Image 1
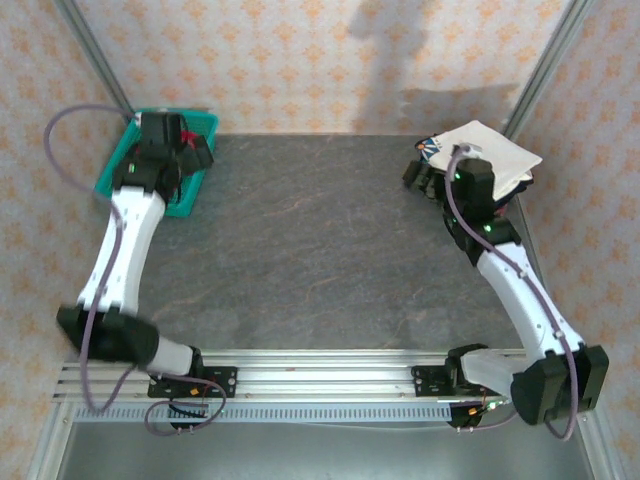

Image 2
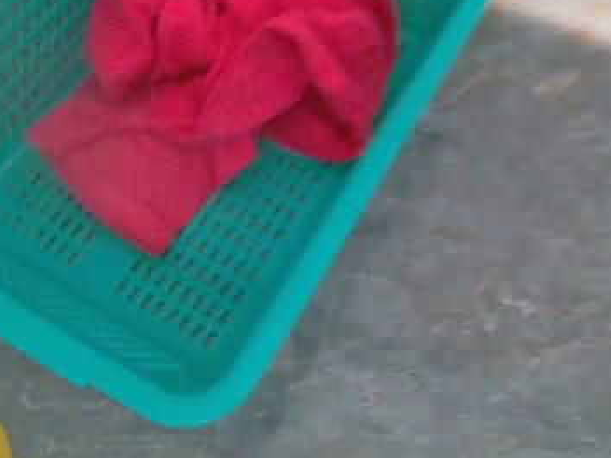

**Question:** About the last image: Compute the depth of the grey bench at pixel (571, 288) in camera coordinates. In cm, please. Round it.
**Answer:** 42 centimeters

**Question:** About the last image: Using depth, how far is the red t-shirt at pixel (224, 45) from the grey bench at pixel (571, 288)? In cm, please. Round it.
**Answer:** 26 centimeters

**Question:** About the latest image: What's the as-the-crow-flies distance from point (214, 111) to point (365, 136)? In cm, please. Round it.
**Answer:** 10 centimeters

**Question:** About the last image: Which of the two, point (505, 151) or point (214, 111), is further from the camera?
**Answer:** Point (505, 151)

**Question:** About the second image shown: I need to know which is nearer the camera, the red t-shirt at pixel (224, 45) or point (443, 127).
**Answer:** The red t-shirt at pixel (224, 45)

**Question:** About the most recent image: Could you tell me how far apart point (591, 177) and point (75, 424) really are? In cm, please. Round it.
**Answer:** 35 centimeters

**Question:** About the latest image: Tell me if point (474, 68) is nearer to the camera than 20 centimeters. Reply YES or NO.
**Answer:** NO

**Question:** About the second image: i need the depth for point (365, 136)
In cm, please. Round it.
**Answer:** 42 centimeters

